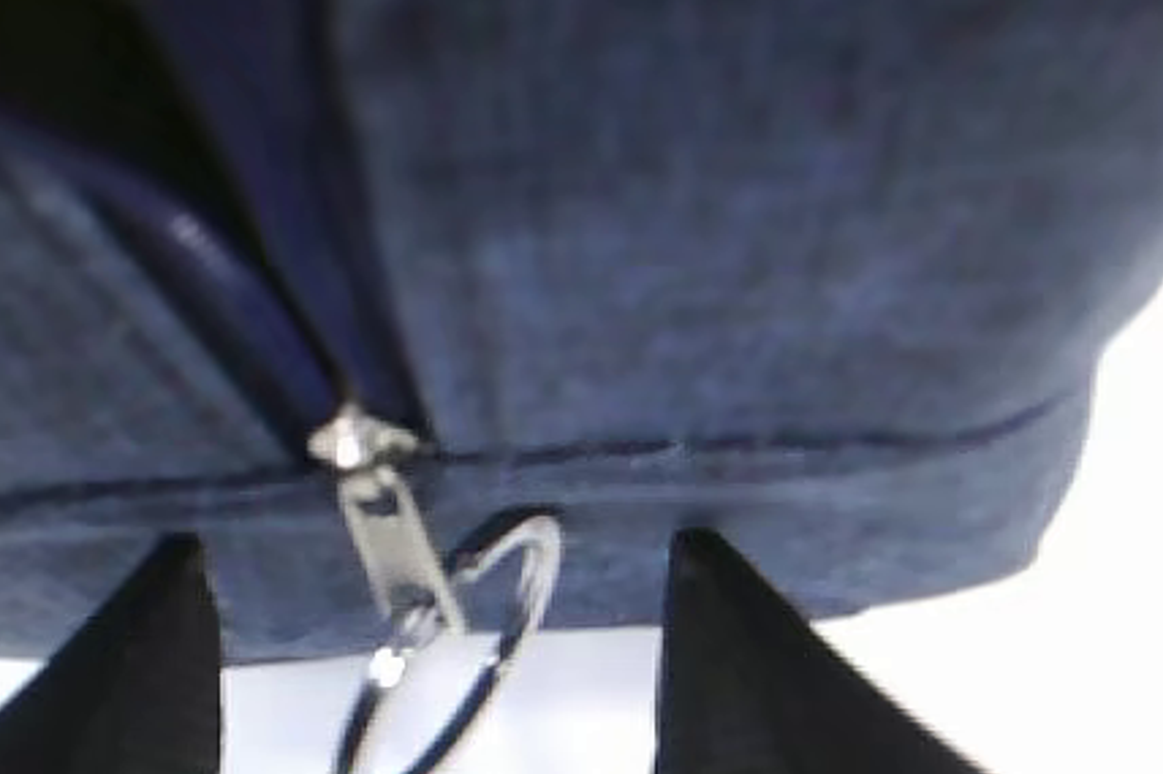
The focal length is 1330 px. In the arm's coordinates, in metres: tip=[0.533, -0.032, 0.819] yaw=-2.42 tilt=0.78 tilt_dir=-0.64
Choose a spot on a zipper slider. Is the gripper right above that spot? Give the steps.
Zipper slider: pixel (365, 492)
Going straight down, the gripper lands at: (499, 675)
Gap right in the image ≈ 0.001 m
Gap up in the image ≈ 0.006 m
Image right, in the arm's axes = (cos(yaw), sin(yaw)) = (cos(-2.42), sin(-2.42)) = (-0.751, -0.661)
Image up, in the arm's axes = (-sin(yaw), cos(yaw)) = (0.661, -0.751)
Move = gap right × image right + gap up × image up = 0.001 × (-0.751, -0.661) + 0.006 × (0.661, -0.751) = (0.003, -0.005) m
New position = tip + move = (0.533, -0.032) + (0.003, -0.005) = (0.536, -0.037) m
Length of the move = √(0.003² + (-0.005)²) = 0.006 m
Lined up (within 0.02 m)? 0.006 < 0.02, so yes
